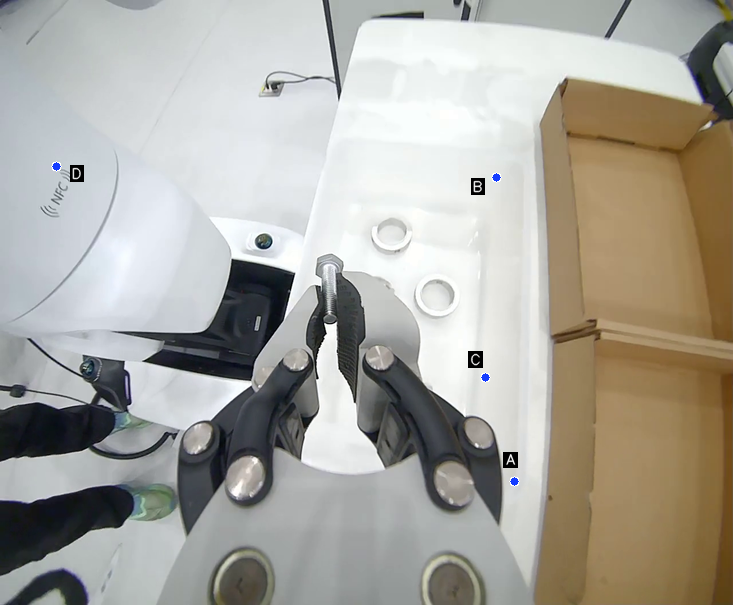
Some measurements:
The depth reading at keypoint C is 29.0 cm.
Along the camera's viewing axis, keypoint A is 25.9 cm out.
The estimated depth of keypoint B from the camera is 36.0 cm.
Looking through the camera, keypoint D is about 19.8 cm away.
